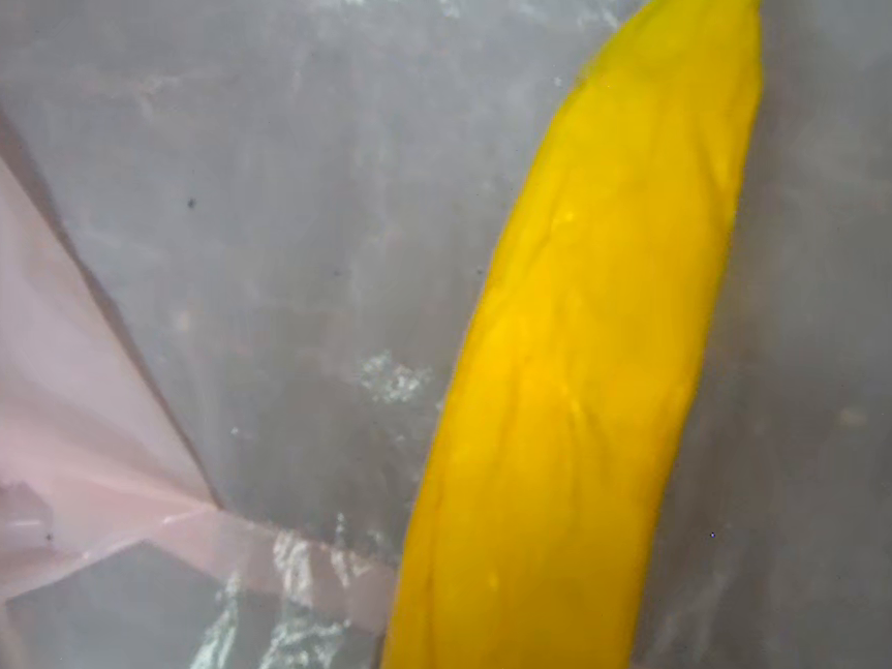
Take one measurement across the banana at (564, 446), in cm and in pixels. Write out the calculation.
Real span ≈ 2.6 cm
Edges: (440, 420), (671, 470)
Span in pixels = sqrt((671 - 440)^2 + (470 - 420)^2) = 236 px
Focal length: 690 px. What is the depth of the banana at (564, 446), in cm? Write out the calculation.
Depth = focal length * real span / span in pixels = 690 * 2.6 / 236 = 7.6 cm
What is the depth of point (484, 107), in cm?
9.8
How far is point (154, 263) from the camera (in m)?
0.104
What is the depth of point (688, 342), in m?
0.076
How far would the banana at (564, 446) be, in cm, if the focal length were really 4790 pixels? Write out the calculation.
Depth = focal length * real span / span in pixels = 4790 * 2.6 / 236 = 52.8 cm
